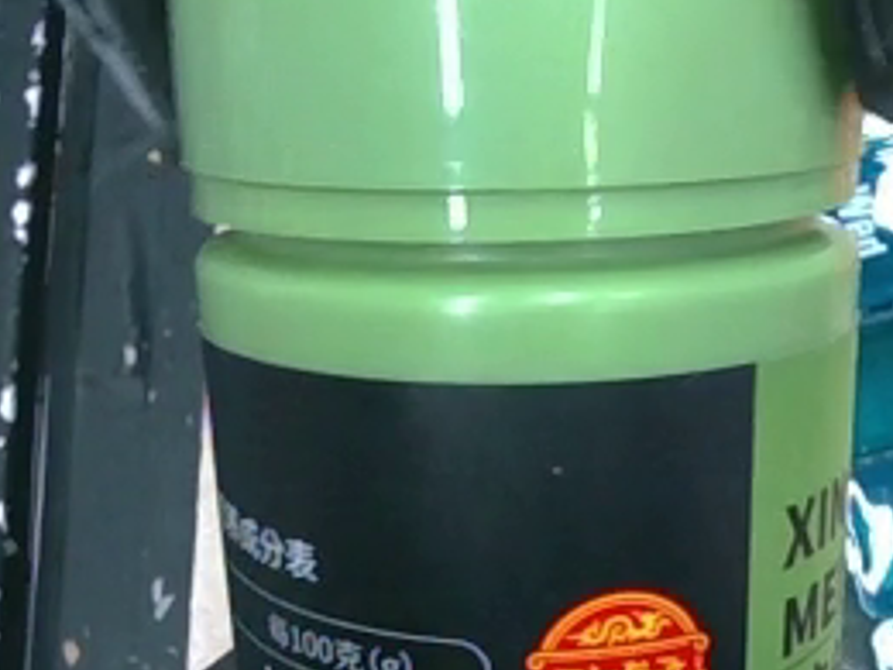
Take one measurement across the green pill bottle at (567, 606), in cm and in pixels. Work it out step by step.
Real span ≈ 4.4 cm
Opposite edges: (240, 632), (842, 585)
Span in the image = √((842 - 240)² + (632 - 585)²) = 604 px
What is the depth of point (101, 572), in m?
0.296
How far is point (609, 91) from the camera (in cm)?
7.7
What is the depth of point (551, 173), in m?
0.078
